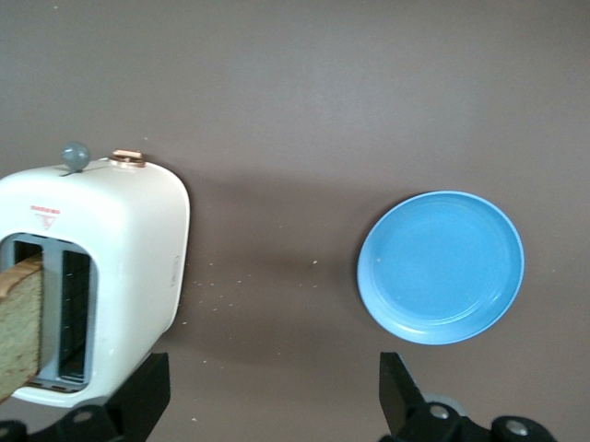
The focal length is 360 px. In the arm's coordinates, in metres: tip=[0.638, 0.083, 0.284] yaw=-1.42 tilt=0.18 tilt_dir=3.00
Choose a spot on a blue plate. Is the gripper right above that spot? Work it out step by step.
Blue plate: pixel (441, 260)
Spot straight below the gripper: (301, 214)
Error right in the image ≈ 0.175 m
Error up in the image ≈ -0.061 m
Image right, in the arm's axes = (cos(yaw), sin(yaw)) = (cos(-1.42), sin(-1.42)) = (0.150, -0.989)
Image up, in the arm's axes = (-sin(yaw), cos(yaw)) = (0.989, 0.150)
Move = error right × image right + error up × image up = 0.175 × (0.150, -0.989) + (-0.061) × (0.989, 0.150) = (-0.034, -0.182) m
Goal = tip + move = (0.638, 0.083) + (-0.034, -0.182) = (0.604, -0.099) m
Length of the move = √((-0.034)² + (-0.182)²) = 0.185 m
Lined up (within 0.02 m)? 0.185 ≥ 0.02, so no
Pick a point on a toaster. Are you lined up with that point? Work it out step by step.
Toaster: pixel (107, 223)
Spot straight below the gripper: (301, 214)
Error right in the image ≈ -0.151 m
Error up in the image ≈ 0.033 m (measured parallel to the ground, though from here the point appears below the landing spot)
Image right, in the arm's axes = (cos(yaw), sin(yaw)) = (cos(-1.42), sin(-1.42)) = (0.150, -0.989)
Image up, in the arm's axes = (-sin(yaw), cos(yaw)) = (0.989, 0.150)
Move = error right × image right + error up × image up = -0.151 × (0.150, -0.989) + 0.033 × (0.989, 0.150) = (0.010, 0.154) m
Goal = tip + move = (0.638, 0.083) + (0.010, 0.154) = (0.648, 0.237) m
Length of the move = √(0.010² + 0.154²) = 0.154 m
Lined up (within 0.02 m)? 0.154 ≥ 0.02, so no
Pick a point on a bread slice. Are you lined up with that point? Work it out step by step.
Bread slice: pixel (21, 281)
Spot straight below the gripper: (301, 214)
Error right in the image ≈ -0.219 m
Error up in the image ≈ -0.009 m
Image right, in the arm's axes = (cos(yaw), sin(yaw)) = (cos(-1.42), sin(-1.42)) = (0.150, -0.989)
Image up, in the arm's axes = (-sin(yaw), cos(yaw)) = (0.989, 0.150)
Move = error right × image right + error up × image up = -0.219 × (0.150, -0.989) + (-0.009) × (0.989, 0.150) = (-0.042, 0.215) m
Goal = tip + move = (0.638, 0.083) + (-0.042, 0.215) = (0.596, 0.298) m
Length of the move = √((-0.042)² + 0.215²) = 0.219 m
Lined up (within 0.02 m)? 0.219 ≥ 0.02, so no
